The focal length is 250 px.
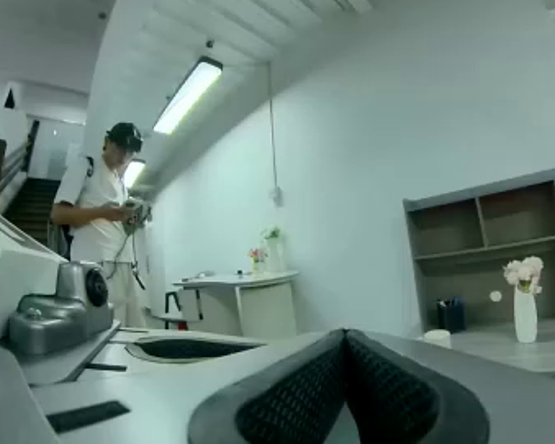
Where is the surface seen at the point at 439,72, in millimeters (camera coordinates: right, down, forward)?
(767, -763, 930)

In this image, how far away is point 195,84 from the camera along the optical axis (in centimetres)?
185.0

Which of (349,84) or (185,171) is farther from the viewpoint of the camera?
(185,171)

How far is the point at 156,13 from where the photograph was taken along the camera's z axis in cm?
152.2

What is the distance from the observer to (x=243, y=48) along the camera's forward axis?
6.479 ft

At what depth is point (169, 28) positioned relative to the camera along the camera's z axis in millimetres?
1679

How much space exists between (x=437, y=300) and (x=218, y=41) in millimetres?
2446

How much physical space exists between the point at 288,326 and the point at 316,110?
1382 millimetres

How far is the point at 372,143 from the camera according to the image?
4.079ft

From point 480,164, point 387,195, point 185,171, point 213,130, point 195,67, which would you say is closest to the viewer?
point 480,164

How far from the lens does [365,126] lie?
50.29 inches

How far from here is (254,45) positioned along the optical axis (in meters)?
1.935

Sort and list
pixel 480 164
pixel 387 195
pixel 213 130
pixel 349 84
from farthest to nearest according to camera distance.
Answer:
pixel 213 130 → pixel 349 84 → pixel 387 195 → pixel 480 164

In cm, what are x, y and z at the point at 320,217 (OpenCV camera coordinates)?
(26.1, -3.0, 152.5)

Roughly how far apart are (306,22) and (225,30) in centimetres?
66.6

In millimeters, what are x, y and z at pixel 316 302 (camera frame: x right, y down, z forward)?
(234, 512, 1523)

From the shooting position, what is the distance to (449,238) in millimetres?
905

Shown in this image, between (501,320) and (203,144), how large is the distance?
125.67 inches

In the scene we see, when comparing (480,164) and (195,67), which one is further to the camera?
(195,67)

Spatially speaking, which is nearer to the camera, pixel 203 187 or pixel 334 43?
pixel 334 43

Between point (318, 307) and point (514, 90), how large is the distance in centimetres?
159.2

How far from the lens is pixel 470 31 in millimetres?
783

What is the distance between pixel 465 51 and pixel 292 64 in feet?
4.481
